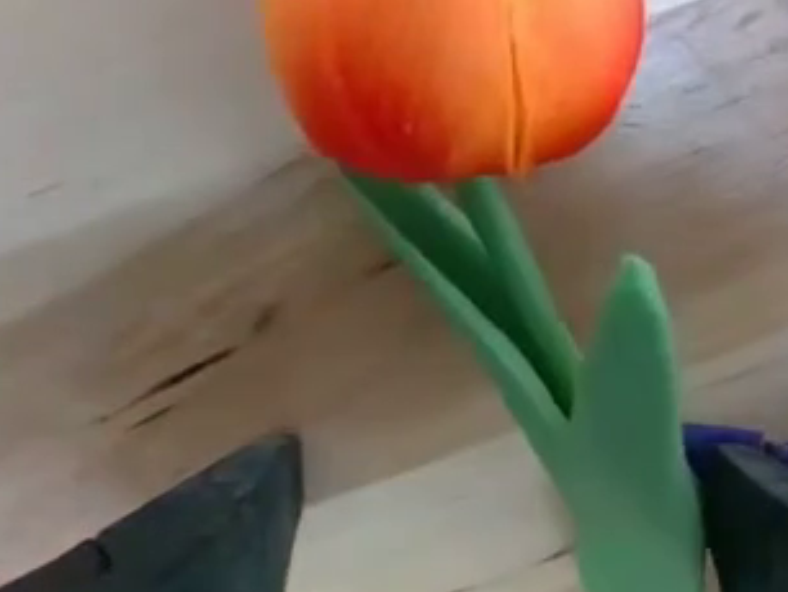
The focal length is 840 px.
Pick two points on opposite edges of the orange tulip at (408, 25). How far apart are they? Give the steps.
Real size ≈ 3.2 cm
Edges: (266, 25), (642, 25)
Apparent size = 642 - 266 = 376 px
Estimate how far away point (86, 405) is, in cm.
9.5
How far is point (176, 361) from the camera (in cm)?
9.4
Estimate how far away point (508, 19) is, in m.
0.07
